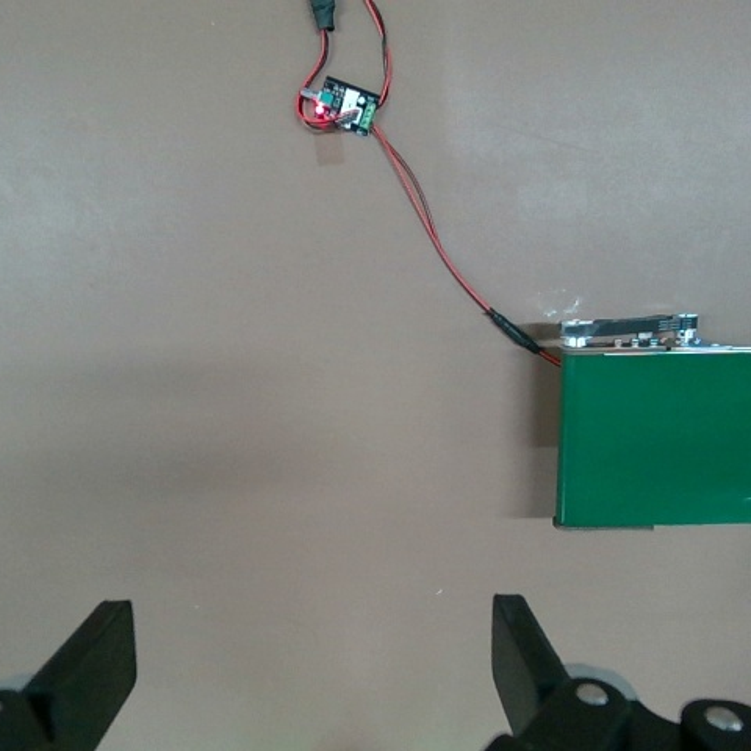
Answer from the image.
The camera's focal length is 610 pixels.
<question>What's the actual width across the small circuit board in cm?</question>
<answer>about 3.4 cm</answer>
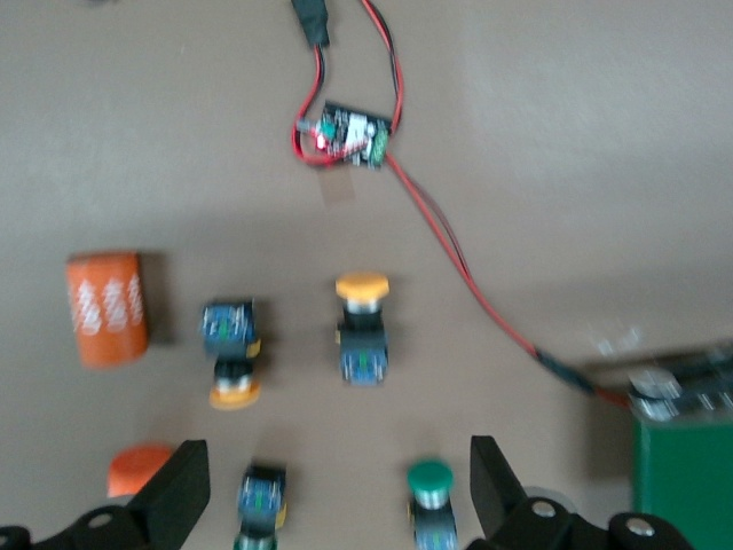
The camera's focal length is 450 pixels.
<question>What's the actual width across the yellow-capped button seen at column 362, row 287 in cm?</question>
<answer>about 3.8 cm</answer>
